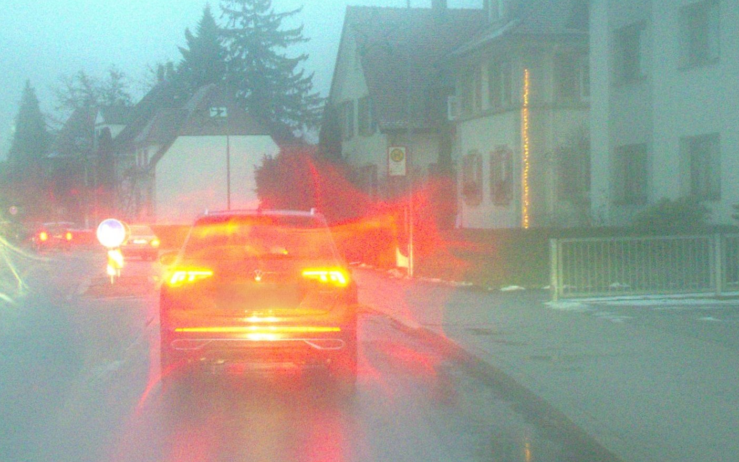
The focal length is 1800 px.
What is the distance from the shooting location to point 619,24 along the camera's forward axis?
44052 mm

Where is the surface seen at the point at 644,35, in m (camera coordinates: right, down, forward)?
(6.64, -4.69, 43.52)

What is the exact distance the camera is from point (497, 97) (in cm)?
5647

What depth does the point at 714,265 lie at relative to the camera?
35.1 metres

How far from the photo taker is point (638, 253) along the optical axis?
3504 centimetres

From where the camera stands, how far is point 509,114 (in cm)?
5519

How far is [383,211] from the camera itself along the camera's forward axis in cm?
6859

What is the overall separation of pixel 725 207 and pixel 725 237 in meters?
1.81

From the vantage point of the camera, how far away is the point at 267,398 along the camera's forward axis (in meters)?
15.4

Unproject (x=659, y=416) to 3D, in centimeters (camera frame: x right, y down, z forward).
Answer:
(208, 132, 1288)

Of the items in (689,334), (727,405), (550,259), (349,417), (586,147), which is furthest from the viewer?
(586,147)

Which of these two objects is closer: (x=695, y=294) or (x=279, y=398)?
(x=279, y=398)

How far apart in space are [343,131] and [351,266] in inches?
2354

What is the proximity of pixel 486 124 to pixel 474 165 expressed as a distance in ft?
5.58

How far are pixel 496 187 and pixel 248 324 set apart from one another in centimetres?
4167

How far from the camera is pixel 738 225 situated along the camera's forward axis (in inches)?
1382

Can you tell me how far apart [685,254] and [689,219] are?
43.9 inches

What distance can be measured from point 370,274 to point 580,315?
436 inches

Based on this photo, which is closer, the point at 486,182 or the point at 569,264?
the point at 569,264

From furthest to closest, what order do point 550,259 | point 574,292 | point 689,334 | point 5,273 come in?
1. point 5,273
2. point 550,259
3. point 574,292
4. point 689,334

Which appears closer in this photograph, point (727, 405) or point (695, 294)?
point (727, 405)

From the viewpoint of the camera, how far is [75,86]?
3878 cm

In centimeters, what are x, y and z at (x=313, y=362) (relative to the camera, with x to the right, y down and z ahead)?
(-48, 112, 1543)
